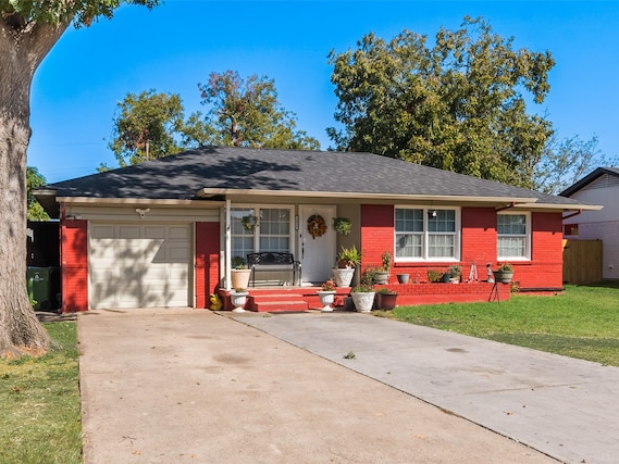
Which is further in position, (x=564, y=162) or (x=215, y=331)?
(x=564, y=162)

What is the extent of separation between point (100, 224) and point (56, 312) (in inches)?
88.5

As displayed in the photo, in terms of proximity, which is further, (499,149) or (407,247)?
(499,149)

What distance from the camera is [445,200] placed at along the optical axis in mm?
16829

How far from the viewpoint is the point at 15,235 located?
8.99 metres

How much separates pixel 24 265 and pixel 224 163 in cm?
940

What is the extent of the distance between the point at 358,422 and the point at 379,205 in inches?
444

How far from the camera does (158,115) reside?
36.5 metres

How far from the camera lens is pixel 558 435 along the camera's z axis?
5.22 m

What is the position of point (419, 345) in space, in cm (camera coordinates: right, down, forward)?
(171, 176, 988)

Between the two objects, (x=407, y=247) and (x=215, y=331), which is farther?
(x=407, y=247)

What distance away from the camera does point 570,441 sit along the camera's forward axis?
506 cm

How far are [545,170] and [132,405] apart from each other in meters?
42.0

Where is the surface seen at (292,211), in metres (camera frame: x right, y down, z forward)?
(-0.46, -0.55, 16.84)

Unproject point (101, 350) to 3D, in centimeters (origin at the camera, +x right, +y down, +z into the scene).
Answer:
(-301, 172, 913)

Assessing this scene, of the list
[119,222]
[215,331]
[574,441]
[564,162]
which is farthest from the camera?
[564,162]

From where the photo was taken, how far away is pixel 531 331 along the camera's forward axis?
11506 mm

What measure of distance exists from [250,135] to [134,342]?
92.5ft

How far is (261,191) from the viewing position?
1467 cm

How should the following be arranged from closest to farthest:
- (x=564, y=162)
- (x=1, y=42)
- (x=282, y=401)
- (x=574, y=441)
1. (x=574, y=441)
2. (x=282, y=401)
3. (x=1, y=42)
4. (x=564, y=162)

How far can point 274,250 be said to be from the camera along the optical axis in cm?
1676

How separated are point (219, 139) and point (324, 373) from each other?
1197 inches

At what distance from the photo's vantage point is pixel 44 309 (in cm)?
1495
